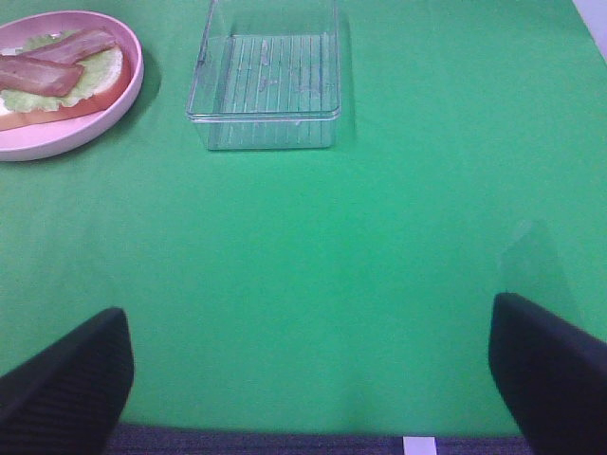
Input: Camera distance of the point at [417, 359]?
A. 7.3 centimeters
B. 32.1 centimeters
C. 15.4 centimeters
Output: B
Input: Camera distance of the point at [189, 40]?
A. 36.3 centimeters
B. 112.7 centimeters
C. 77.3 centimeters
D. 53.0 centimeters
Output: D
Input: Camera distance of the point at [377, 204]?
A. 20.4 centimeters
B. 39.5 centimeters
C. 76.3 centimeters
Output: B
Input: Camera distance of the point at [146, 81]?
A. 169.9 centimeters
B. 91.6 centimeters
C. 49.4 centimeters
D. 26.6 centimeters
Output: C
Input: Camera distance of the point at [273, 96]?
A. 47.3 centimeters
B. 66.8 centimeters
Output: A
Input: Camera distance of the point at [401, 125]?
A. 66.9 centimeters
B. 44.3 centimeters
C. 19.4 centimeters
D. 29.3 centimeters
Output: B
